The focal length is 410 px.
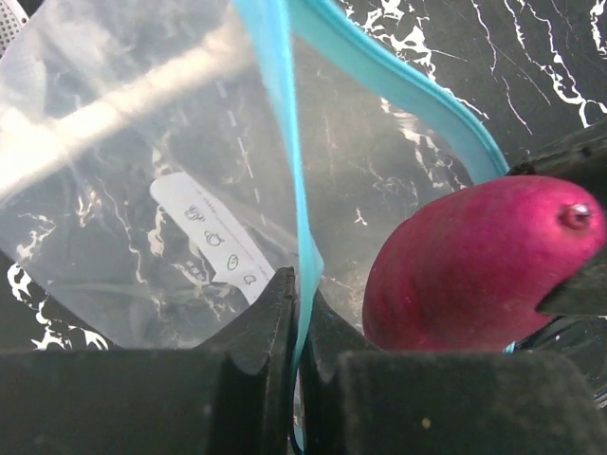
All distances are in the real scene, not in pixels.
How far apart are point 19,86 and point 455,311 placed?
32.0cm

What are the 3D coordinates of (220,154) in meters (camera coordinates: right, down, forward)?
(-0.065, -0.058, 0.323)

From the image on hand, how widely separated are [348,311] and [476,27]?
25.4 centimetres

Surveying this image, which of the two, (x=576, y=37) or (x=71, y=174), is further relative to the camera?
(x=576, y=37)

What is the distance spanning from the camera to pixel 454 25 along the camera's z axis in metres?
0.336

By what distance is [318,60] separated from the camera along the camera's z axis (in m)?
0.326

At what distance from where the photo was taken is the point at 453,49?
1.100 feet

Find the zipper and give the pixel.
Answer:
(280,123)

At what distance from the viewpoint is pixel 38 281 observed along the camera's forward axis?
0.999 feet

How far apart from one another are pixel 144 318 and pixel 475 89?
1.053 feet

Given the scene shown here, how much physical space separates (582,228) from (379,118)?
27.4 cm

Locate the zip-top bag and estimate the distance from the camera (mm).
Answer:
(123, 190), 312 mm

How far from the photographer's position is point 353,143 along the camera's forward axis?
12.88 inches

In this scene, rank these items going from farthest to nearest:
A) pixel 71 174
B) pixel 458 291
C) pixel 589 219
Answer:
pixel 71 174 > pixel 458 291 > pixel 589 219

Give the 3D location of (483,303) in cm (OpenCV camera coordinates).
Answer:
(3.9, 1.6, 8.8)

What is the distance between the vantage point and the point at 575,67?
34.4 cm

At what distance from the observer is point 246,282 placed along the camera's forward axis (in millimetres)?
319

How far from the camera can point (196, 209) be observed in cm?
32.0
